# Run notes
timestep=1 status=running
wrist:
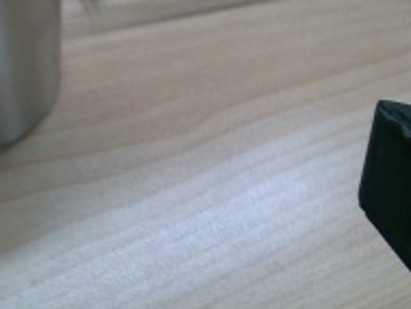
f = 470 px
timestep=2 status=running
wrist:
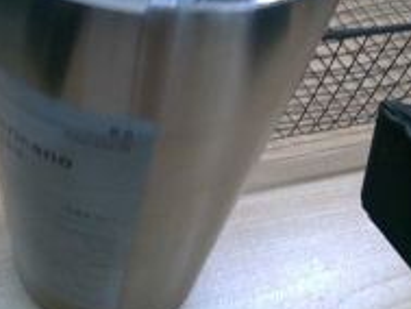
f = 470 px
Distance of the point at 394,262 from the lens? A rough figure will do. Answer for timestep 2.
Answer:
247 mm, roughly.
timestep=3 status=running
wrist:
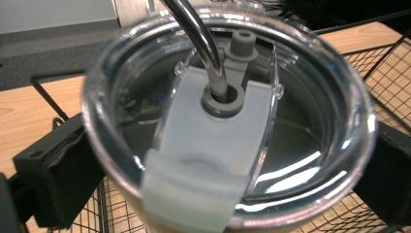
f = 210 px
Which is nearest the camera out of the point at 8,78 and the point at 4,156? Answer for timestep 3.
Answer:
That would be the point at 4,156.
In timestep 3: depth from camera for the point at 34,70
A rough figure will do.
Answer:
About 1183 mm.
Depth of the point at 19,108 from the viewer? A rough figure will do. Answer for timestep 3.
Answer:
About 263 mm from the camera.
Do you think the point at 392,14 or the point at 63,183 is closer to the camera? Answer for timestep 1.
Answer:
The point at 63,183, I think.
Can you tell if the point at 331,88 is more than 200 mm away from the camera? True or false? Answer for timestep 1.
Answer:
true
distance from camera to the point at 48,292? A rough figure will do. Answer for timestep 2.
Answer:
The point at 48,292 sits about 172 mm away.
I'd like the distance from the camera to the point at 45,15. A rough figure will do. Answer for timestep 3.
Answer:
About 1366 mm from the camera.
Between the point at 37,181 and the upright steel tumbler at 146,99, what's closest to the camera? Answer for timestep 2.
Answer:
The upright steel tumbler at 146,99 is nearer the lens.
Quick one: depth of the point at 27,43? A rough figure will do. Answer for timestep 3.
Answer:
1328 mm or so.
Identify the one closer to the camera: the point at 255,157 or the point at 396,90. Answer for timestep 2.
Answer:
It looks like the point at 255,157 is nearer.
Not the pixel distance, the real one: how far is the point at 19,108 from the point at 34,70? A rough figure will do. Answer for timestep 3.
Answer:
Somewhere around 1206 mm.
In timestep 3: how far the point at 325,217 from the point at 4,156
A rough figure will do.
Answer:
I get 333 mm.
